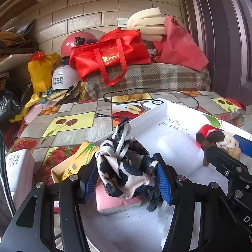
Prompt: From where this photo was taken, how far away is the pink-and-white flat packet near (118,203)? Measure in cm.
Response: 10.7 cm

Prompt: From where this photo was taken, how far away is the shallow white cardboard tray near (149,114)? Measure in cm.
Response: 25.6 cm

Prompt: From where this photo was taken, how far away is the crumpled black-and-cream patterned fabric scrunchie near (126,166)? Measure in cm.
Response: 8.5 cm

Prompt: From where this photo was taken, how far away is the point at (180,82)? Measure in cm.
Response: 56.8 cm

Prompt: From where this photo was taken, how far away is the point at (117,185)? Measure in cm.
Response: 8.6 cm

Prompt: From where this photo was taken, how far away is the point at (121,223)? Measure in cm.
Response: 10.6 cm

